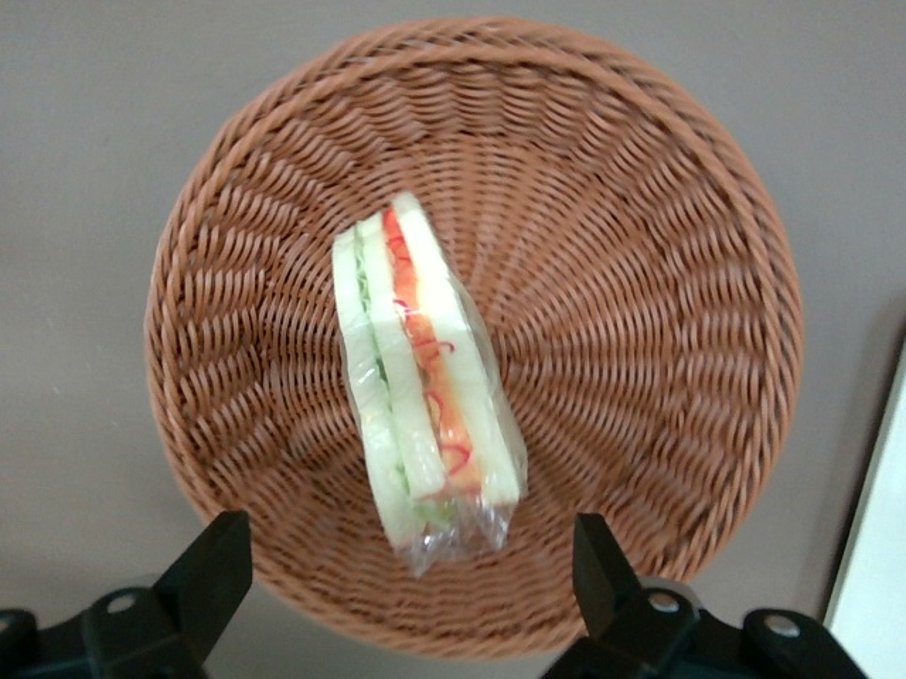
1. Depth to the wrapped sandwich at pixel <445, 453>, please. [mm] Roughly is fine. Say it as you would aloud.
One hundred eighty-three millimetres.
